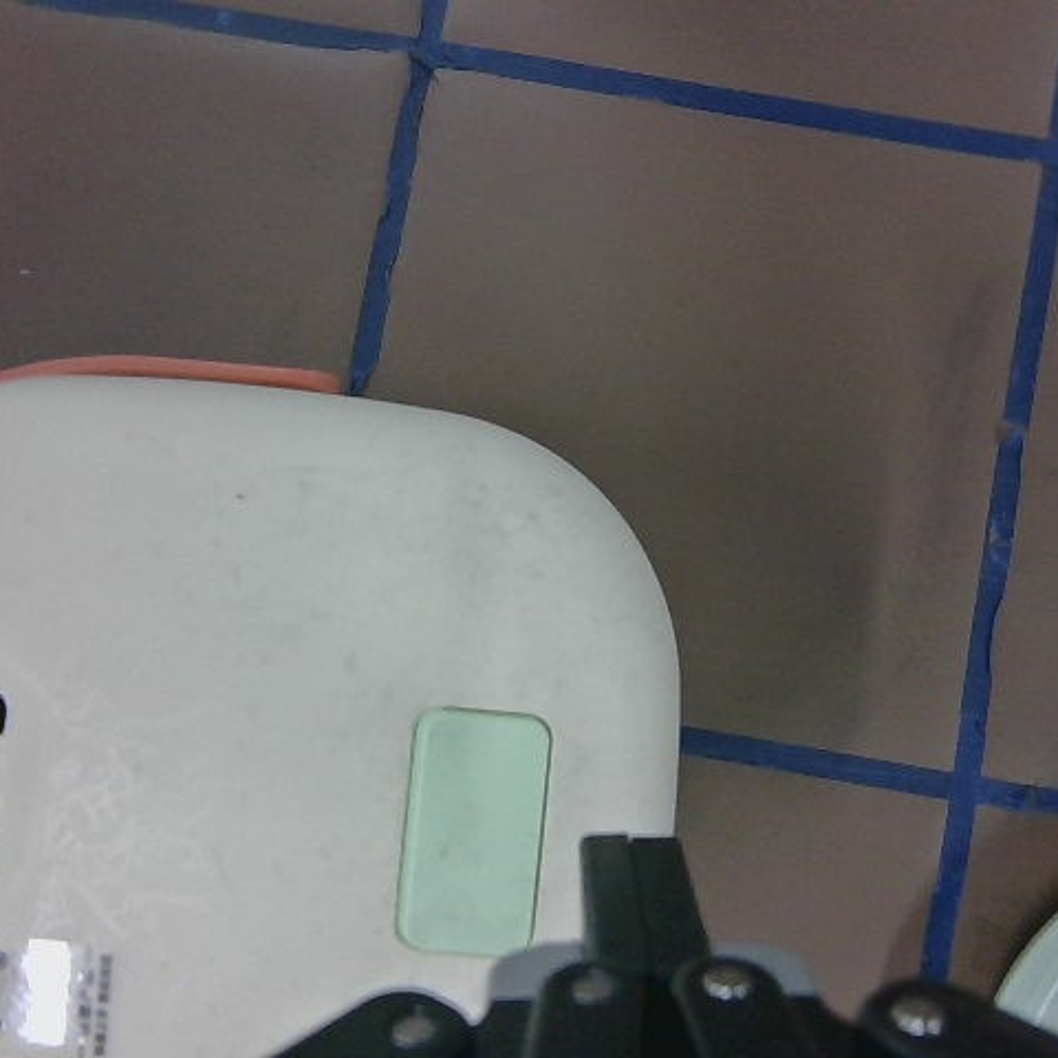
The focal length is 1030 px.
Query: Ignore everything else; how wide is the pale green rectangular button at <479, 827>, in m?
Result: 0.026 m
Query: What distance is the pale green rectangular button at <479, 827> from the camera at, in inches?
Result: 7.5 in
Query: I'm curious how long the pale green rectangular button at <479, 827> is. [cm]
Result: 4.5 cm
